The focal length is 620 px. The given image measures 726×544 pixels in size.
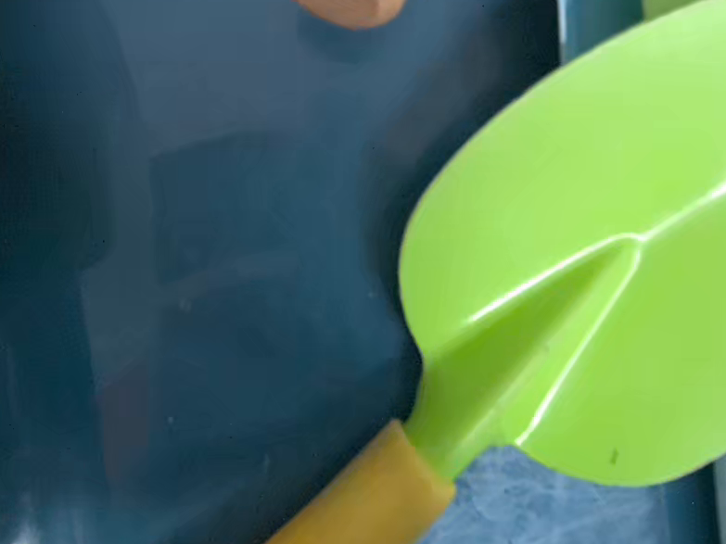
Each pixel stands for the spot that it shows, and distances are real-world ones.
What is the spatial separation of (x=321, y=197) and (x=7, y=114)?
0.201 ft

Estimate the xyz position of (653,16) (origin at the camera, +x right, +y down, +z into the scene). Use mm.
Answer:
(45, -38, 94)

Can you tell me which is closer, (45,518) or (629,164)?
(629,164)

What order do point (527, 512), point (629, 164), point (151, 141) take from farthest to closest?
point (527, 512) → point (151, 141) → point (629, 164)

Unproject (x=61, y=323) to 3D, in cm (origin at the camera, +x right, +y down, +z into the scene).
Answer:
(-6.0, 0.9, 12.5)

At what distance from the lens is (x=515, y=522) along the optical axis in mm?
140

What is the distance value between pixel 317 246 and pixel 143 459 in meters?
0.055

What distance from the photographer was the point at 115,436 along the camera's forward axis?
13.1 centimetres

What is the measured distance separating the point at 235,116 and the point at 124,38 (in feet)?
0.080

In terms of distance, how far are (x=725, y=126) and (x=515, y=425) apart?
5.7 cm

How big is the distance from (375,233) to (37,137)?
0.067 m

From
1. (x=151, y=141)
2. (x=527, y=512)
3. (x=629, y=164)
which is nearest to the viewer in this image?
(x=629, y=164)

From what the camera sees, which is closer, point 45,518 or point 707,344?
point 707,344

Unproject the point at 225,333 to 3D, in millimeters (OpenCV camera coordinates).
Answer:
(-28, 11, 128)

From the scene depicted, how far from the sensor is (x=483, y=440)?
11.4 centimetres

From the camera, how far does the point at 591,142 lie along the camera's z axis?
0.097 meters

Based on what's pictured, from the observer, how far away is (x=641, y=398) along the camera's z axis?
0.366 ft

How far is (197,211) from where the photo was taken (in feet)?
0.401

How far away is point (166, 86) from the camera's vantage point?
117 millimetres

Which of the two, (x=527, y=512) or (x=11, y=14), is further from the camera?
(x=527, y=512)

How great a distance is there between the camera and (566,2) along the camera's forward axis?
9.7 cm

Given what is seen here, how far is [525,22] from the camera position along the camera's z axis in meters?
0.117
